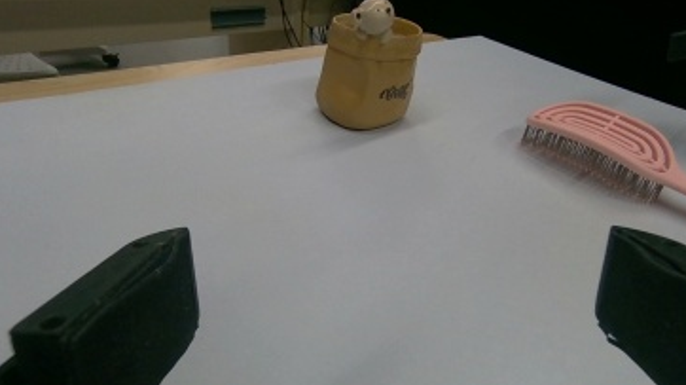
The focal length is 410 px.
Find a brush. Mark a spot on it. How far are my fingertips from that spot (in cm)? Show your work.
Where the fingertips would meet: pixel (387, 243), depth ~ 11.4 cm
Brush: pixel (605, 143), depth ~ 31.9 cm
Forward = object depth - fingertip depth = 31.9 - 11.4 = 20.5 cm
Right of the fingertips ~ 18.7 cm
Down from the fingertips ~ -6.5 cm
Distance = sqrt(forward**2 + right**2 + down**2) = sqrt(20.5**2 + 18.7**2 + (-6.5)**2) = 28.5 cm
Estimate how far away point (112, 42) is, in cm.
125.7
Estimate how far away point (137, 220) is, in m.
0.230
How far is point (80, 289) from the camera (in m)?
0.064
